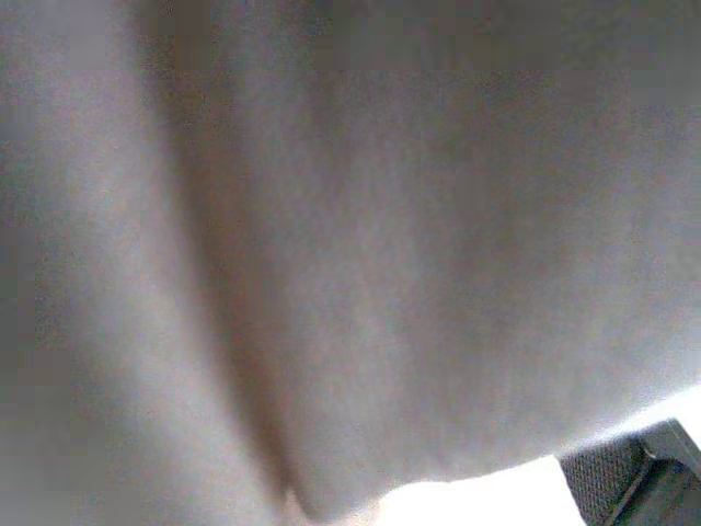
Query: I'd like the distance from the camera to the spot at pixel (582,347). I need it in centimeters. Format: JSON
Result: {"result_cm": 7.5}
Query: Is the spot at pixel (646,199) less than 10 centimeters away from where the picture was taken? Format: JSON
Result: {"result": true}
Query: Is the distance from the camera to the spot at pixel (21,385) greater than the distance to the spot at pixel (318,239)? Format: JSON
Result: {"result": false}
Query: Compared with the spot at pixel (585,359), is the spot at pixel (225,45) farther from the camera? Format: JSON
Result: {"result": true}
